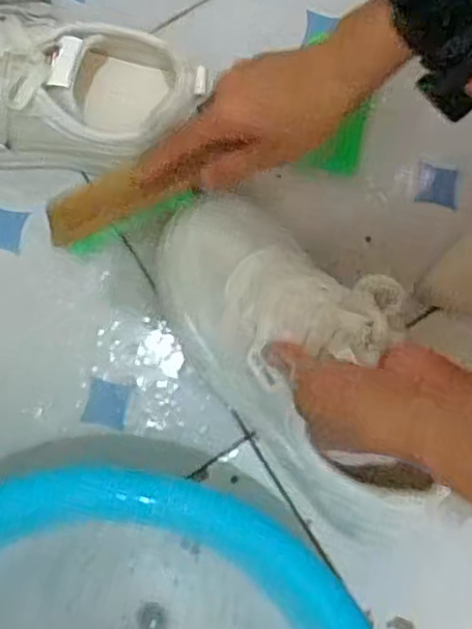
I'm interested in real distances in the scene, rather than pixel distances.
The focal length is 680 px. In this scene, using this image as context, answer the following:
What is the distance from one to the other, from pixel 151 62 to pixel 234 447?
0.282 m

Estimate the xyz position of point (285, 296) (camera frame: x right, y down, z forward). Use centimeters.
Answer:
(3.0, -1.3, 42.1)

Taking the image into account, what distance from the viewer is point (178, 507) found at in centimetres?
40.9

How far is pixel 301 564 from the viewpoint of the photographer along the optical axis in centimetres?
41.7

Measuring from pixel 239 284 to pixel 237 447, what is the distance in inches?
5.64

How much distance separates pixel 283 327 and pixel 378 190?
17.8 centimetres

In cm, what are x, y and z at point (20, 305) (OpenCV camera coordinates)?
(-16.2, -0.8, 50.8)

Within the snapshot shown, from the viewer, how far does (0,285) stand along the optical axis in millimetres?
505

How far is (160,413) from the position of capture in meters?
0.513

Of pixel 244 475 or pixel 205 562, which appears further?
pixel 244 475

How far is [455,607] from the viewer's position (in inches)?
20.83

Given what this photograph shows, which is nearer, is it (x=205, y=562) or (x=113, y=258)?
(x=205, y=562)

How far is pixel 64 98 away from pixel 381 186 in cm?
26.2

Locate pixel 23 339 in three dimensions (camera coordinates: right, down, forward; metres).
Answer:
(-0.159, 0.017, 0.509)

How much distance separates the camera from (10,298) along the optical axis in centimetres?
50.7

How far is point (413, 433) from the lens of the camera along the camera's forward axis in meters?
0.335

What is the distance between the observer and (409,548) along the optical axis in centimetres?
52.2

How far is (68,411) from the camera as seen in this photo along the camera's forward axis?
507 mm

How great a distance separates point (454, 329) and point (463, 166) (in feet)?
0.414

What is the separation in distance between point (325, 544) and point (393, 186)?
26.3cm
